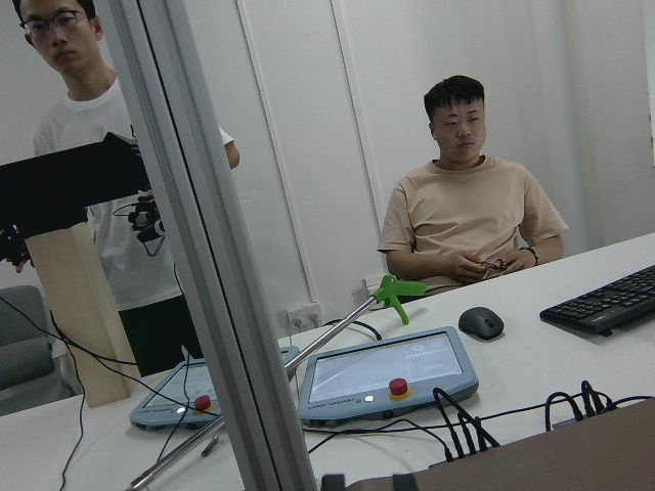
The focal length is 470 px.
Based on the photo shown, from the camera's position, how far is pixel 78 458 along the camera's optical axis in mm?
855

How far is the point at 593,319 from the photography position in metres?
0.844

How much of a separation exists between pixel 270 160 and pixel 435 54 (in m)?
0.966

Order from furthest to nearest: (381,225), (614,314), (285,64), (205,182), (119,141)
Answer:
(381,225) > (285,64) > (119,141) > (614,314) > (205,182)

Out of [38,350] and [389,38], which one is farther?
[389,38]

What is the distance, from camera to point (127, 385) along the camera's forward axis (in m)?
1.057

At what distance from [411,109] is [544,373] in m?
1.823

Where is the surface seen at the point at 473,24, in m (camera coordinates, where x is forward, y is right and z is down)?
(2.328, 0.718, -1.086)

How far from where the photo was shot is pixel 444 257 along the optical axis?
147.3cm

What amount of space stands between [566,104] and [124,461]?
219.7 centimetres

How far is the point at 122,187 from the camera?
3.277 feet

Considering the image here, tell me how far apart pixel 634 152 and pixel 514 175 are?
693 mm

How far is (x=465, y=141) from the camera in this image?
154.4 centimetres

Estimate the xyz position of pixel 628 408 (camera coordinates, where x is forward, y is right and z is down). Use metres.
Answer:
(0.499, 0.320, 0.175)

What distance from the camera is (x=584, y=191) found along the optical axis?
222.0cm

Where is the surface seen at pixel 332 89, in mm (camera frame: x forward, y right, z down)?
(2292, 21, -750)

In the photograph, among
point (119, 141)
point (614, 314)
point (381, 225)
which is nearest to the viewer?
point (614, 314)

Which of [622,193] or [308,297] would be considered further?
[308,297]

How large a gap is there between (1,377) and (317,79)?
6.427ft

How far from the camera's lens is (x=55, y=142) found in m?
1.271

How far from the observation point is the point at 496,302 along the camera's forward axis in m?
1.080

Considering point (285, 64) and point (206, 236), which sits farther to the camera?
point (285, 64)

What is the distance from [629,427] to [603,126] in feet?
6.267
